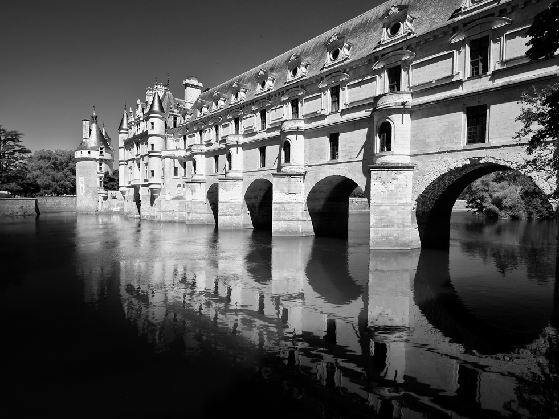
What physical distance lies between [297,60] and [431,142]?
1377 cm

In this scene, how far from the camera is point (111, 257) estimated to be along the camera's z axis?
1844 cm

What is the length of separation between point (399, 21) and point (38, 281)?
23.0m

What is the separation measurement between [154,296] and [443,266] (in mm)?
12965

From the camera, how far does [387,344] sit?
784cm

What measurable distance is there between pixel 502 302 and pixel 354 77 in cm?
1671

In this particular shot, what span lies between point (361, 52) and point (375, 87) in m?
3.13

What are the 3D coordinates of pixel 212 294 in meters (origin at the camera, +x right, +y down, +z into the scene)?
(-2.31, 2.90, 11.57)

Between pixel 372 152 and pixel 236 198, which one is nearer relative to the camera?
pixel 372 152

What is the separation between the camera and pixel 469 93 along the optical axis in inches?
671

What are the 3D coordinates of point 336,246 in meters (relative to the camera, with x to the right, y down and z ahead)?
(3.70, 2.44, 22.74)

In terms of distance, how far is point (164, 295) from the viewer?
11.3 metres

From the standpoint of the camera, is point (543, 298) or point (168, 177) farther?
point (168, 177)

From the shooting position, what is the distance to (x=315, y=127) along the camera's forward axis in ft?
83.0

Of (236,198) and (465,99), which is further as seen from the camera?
(236,198)

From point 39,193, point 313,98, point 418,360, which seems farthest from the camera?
point 39,193

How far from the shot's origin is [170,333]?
26.8ft

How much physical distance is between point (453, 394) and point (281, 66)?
30.3 m

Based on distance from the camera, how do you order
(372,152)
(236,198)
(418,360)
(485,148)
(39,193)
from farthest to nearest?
(39,193)
(236,198)
(372,152)
(485,148)
(418,360)

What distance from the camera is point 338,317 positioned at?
9.57 m

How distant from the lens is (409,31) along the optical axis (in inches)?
782

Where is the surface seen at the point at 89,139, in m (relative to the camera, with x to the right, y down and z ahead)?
(-36.36, -13.37, 63.13)

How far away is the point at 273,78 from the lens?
30458mm
